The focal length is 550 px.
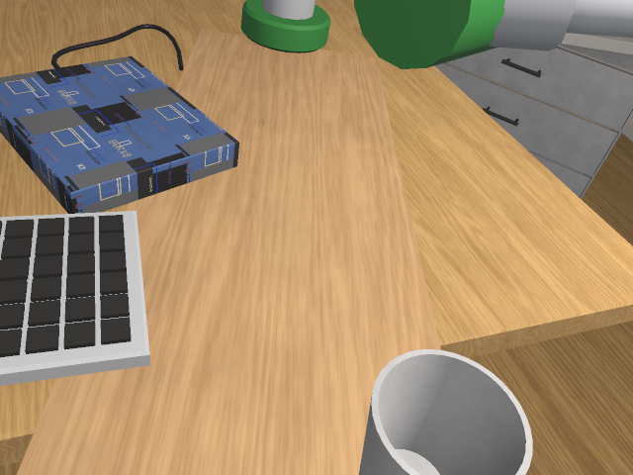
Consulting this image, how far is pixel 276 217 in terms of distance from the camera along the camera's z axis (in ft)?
1.449

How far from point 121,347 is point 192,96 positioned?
1.094 ft

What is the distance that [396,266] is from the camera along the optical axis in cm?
42.2

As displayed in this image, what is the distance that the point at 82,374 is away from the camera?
11.98 inches

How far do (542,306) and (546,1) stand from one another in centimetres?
21.8

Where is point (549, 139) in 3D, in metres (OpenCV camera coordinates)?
(0.661, -0.279, 1.547)

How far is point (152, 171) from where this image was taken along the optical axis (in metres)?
0.420

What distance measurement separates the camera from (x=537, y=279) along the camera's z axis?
1.449ft

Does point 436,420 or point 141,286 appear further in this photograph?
point 141,286

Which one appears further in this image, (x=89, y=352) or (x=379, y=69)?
(x=379, y=69)

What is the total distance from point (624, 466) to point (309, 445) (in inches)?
55.11

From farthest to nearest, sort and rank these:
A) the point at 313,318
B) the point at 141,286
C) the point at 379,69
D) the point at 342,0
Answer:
the point at 342,0 > the point at 379,69 > the point at 313,318 > the point at 141,286

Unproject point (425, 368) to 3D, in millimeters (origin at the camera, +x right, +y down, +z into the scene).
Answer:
(54, 65, 268)

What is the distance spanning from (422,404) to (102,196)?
270 mm

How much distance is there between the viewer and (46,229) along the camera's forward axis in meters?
0.363

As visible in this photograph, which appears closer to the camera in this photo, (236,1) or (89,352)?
(89,352)

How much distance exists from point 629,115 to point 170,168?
140.0 centimetres

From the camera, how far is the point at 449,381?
27.2 cm

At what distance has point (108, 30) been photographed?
2.150ft

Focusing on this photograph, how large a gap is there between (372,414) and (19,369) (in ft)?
0.621

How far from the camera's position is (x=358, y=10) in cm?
36.0

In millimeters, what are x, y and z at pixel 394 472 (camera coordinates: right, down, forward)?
(32, 97, 225)

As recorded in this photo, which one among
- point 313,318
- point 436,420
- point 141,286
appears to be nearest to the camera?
point 436,420
